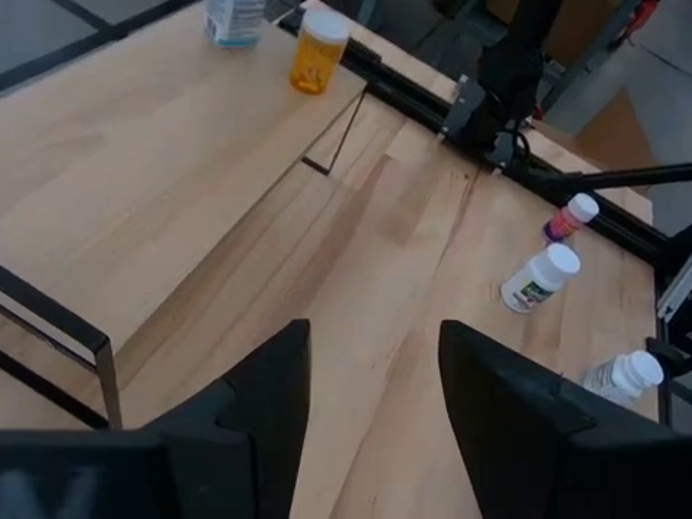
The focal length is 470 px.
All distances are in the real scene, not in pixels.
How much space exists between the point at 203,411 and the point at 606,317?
71.8 cm

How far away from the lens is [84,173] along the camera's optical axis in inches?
12.84

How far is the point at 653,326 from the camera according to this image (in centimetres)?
68.7

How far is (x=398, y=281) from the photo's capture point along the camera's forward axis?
1.867 ft

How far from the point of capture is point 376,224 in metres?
0.61

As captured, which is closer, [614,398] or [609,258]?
[614,398]

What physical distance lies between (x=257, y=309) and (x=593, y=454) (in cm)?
44.6

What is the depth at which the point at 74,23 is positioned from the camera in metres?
1.98

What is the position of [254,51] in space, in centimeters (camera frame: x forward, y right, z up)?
(48.0, -9.5, 21.5)

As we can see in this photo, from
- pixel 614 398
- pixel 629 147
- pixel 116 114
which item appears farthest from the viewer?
pixel 629 147

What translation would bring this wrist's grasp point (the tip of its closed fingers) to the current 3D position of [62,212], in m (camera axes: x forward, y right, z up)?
(0.195, -0.196, 0.051)

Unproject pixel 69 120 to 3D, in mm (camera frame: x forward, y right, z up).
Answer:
(348, -209, 105)

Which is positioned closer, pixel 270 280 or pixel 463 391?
pixel 463 391

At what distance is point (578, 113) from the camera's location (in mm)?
2907

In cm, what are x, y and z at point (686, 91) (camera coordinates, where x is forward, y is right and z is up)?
(378.4, 275.4, 135.7)

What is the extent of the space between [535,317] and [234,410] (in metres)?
0.61

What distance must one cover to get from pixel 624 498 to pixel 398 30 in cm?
310.0

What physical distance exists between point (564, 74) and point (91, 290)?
2.64 m

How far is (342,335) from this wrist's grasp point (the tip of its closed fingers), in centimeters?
39.7

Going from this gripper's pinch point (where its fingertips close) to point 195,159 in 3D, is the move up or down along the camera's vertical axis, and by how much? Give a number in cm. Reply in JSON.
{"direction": "up", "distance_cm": 10.0}

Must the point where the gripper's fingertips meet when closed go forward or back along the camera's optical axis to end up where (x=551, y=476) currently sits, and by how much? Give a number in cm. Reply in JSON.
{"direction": "back", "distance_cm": 4.7}

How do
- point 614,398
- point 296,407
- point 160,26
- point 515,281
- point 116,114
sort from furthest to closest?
point 515,281 > point 614,398 > point 160,26 > point 116,114 > point 296,407

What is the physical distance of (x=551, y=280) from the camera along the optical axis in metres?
0.55

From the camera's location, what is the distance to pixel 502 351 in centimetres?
8.8

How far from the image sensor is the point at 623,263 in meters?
0.75

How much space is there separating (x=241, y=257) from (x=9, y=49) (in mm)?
1915

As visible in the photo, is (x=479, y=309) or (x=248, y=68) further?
(x=479, y=309)
